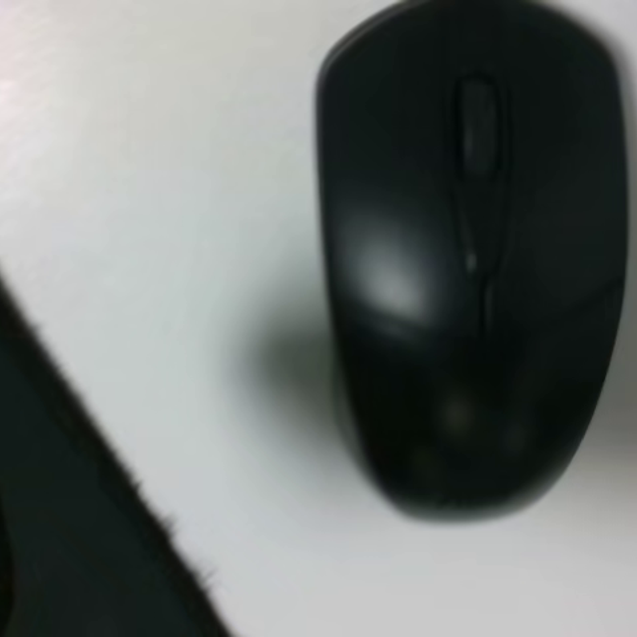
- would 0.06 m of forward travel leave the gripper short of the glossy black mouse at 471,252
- no
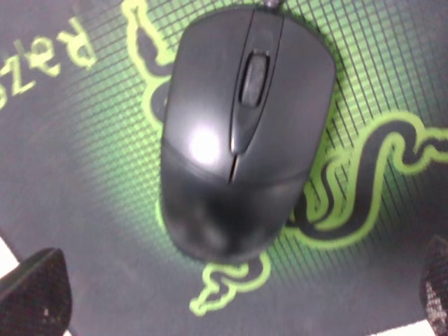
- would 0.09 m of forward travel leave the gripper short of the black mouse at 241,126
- no
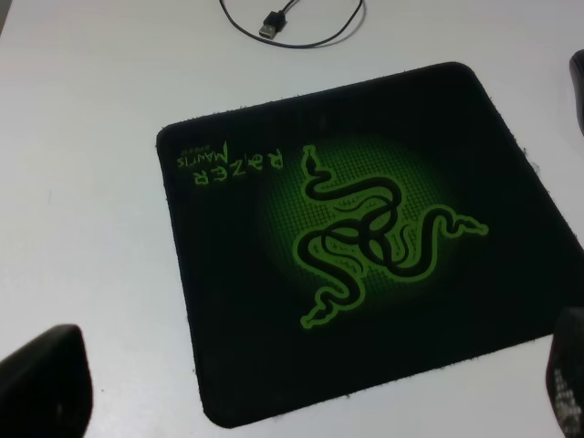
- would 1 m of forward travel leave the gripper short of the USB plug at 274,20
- no
